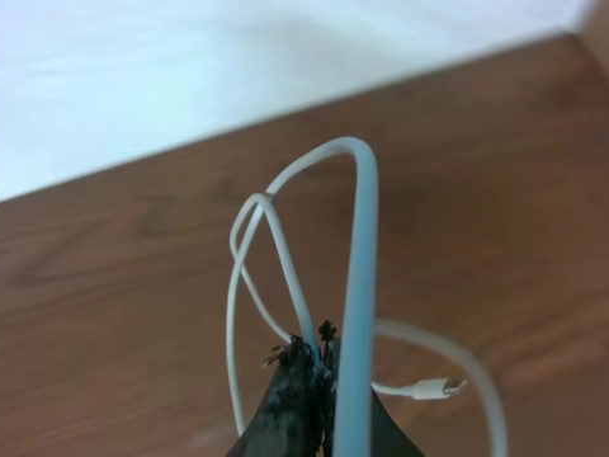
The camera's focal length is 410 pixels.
(1) For my depth test, please say which of the spot at pixel (183, 184) and the spot at pixel (265, 417) is the farther object.
Solution: The spot at pixel (183, 184)
(2) Is the separation between the spot at pixel (435, 60) and the camera under 8 inches? Return a boolean.
Solution: False
(3) Please give distance of the spot at pixel (183, 184) from the spot at pixel (141, 126). No need to be exact.
Solution: 3 inches
